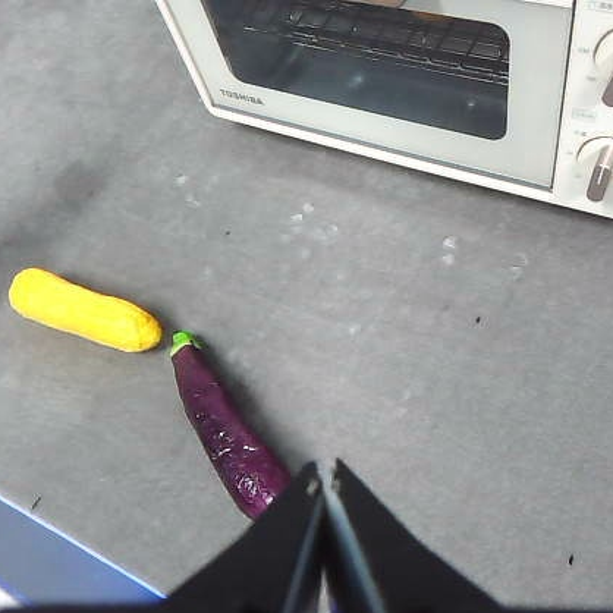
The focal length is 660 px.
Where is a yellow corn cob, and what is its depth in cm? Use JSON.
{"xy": [110, 321], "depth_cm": 48.2}
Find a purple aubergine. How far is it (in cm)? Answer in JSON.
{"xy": [250, 470], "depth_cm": 40.2}
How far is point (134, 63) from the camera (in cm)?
66.6
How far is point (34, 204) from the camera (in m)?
0.60
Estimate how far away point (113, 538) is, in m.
0.44
